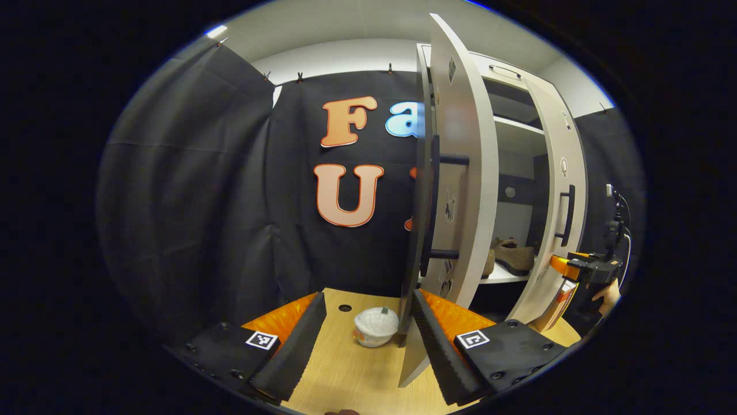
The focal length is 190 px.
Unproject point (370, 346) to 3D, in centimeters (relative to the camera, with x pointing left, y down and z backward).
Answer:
(-0.8, 54.7, -48.2)

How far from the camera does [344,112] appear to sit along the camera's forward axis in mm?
829

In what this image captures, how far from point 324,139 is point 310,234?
573 mm

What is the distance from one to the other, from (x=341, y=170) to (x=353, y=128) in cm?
25.4

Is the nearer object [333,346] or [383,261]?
[333,346]

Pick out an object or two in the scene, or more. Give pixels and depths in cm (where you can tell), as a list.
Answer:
- wooden table (345, 381)
- brown shoe (514, 256): 40.3 cm
- small white bowl (376, 327): 47.7 cm

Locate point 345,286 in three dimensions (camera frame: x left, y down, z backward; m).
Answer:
(0.130, 0.488, -0.950)

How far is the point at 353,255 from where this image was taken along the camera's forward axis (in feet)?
2.967

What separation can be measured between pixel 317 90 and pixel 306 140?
405 mm

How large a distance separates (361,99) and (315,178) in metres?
0.547

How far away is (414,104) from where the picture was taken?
0.756 metres

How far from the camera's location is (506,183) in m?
0.570

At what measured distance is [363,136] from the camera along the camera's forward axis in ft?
2.674

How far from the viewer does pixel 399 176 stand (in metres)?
0.803

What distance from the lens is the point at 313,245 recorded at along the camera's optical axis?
943mm

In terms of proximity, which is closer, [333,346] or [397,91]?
[333,346]

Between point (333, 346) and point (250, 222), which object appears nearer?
point (333, 346)

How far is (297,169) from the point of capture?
2.947 ft
